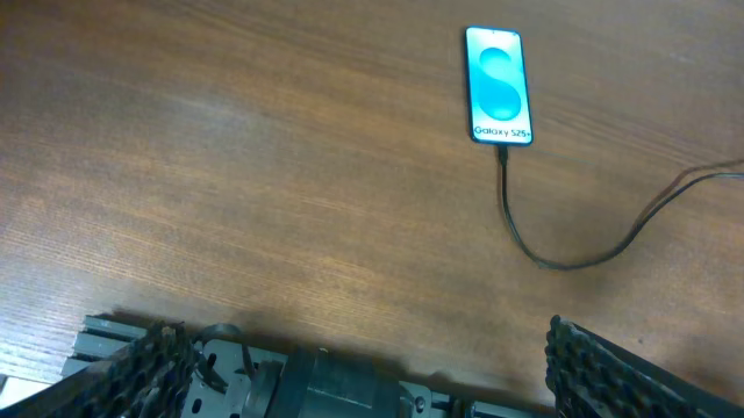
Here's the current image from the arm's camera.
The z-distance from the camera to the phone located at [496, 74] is 459 mm.
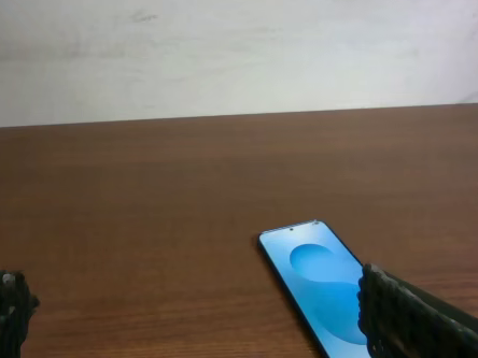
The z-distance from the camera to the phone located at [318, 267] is 315 mm.
